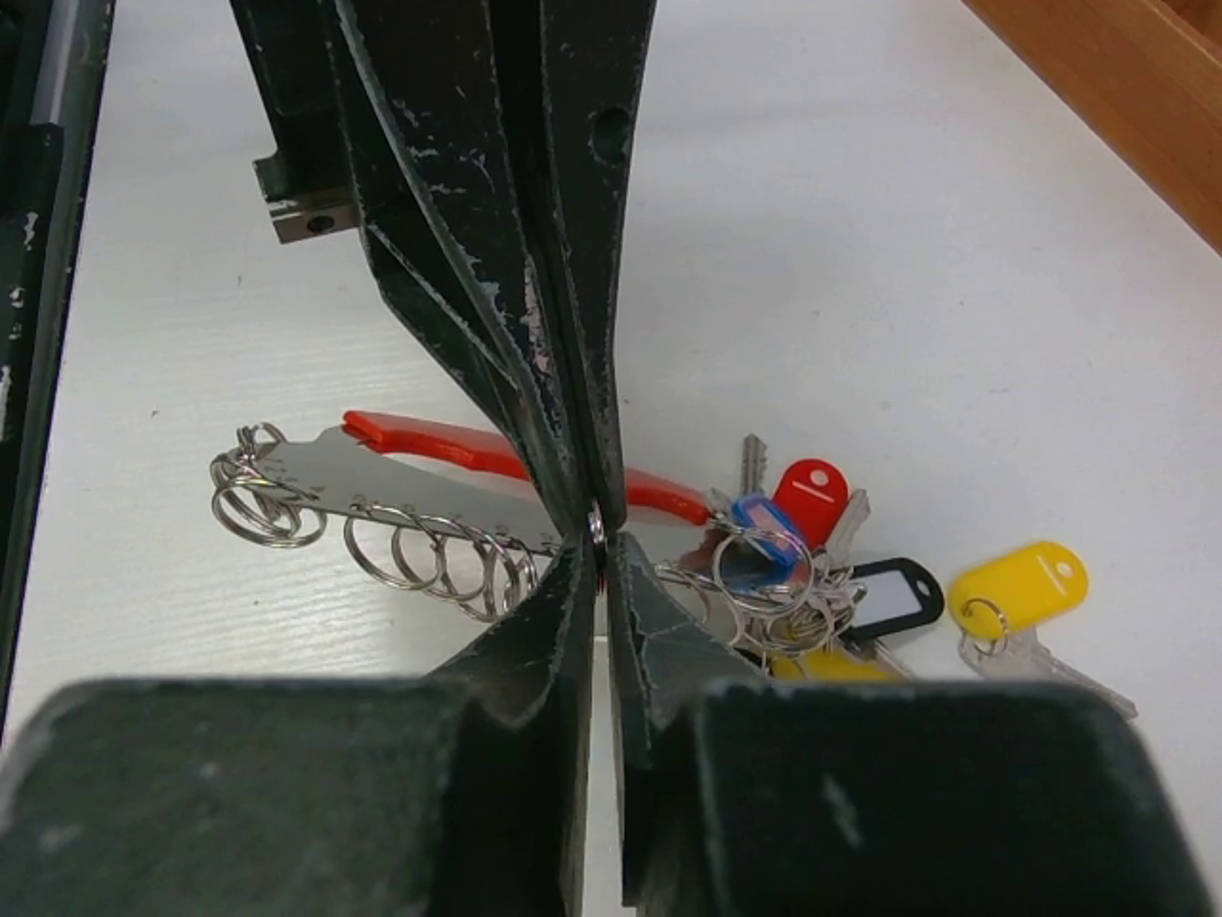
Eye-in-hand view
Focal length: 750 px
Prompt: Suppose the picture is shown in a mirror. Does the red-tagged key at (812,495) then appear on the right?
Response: no

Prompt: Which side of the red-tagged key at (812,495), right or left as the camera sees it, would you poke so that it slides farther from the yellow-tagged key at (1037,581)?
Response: right

